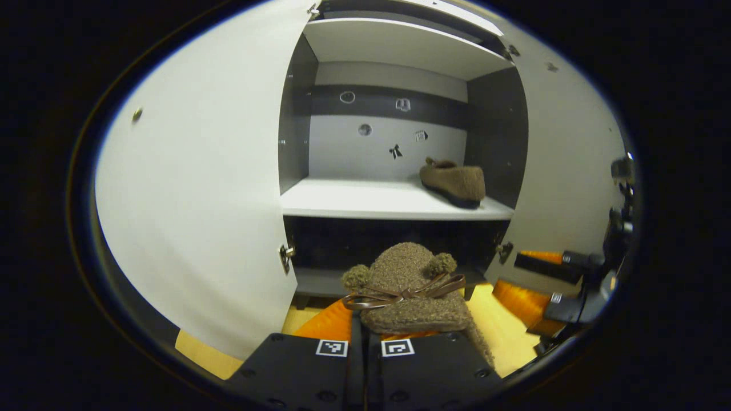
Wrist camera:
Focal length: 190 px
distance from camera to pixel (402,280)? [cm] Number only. 13.4
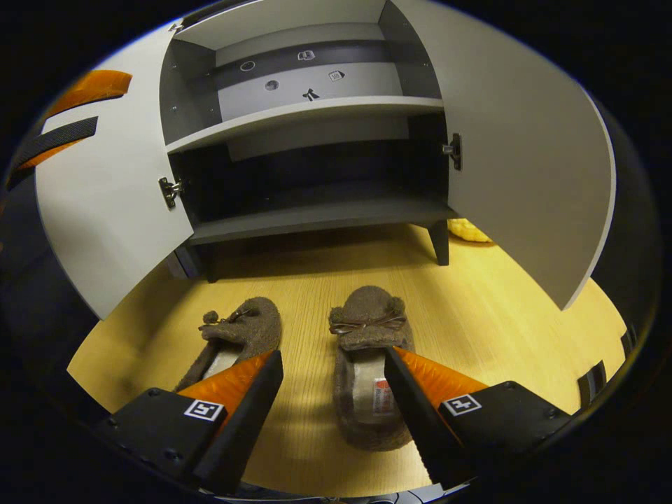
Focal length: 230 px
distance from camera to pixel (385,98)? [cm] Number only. 23.2
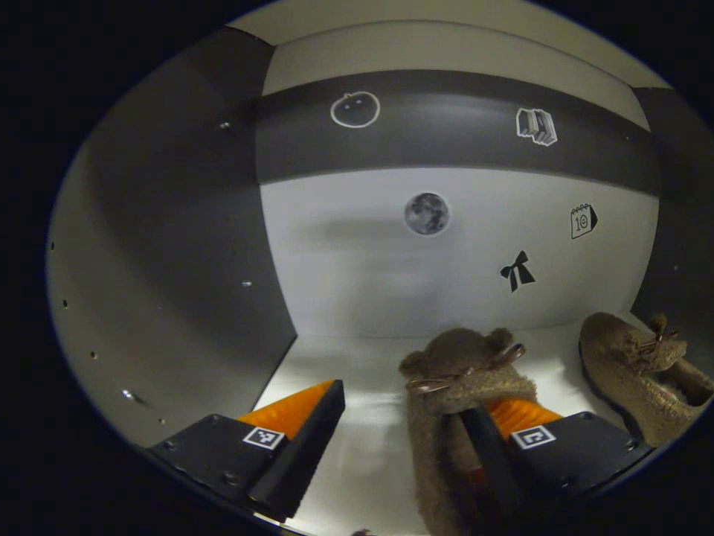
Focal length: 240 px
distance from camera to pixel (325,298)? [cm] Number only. 26.0
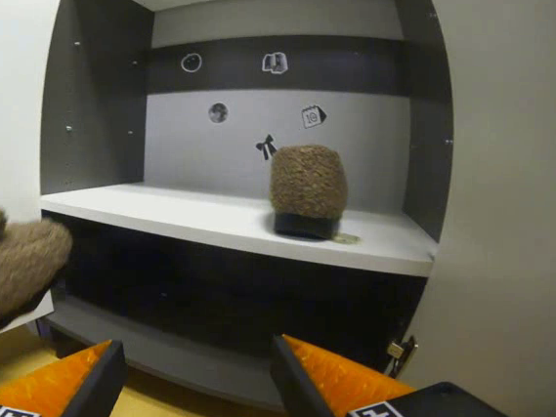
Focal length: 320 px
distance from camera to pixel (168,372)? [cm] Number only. 29.0
